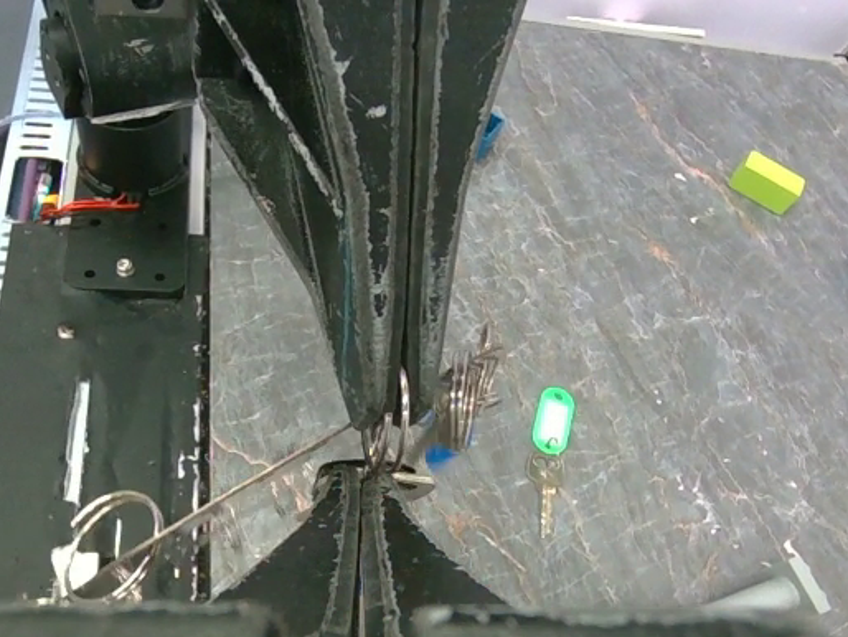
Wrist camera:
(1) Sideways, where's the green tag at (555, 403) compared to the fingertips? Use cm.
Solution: 12 cm to the right
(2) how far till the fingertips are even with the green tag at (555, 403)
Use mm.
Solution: approx. 199 mm
